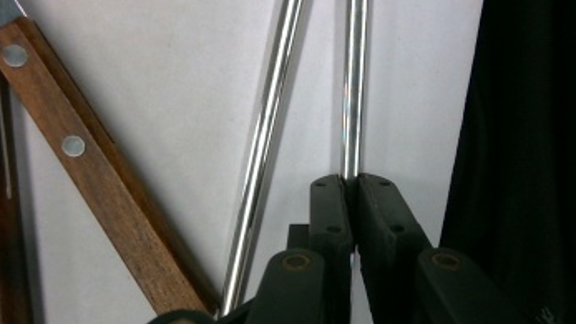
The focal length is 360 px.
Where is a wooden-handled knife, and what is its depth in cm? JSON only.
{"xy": [175, 284], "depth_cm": 10.4}
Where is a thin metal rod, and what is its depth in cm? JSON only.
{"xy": [251, 208], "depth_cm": 11.0}
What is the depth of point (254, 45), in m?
0.106
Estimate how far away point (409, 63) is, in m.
0.106
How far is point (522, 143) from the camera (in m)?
0.154
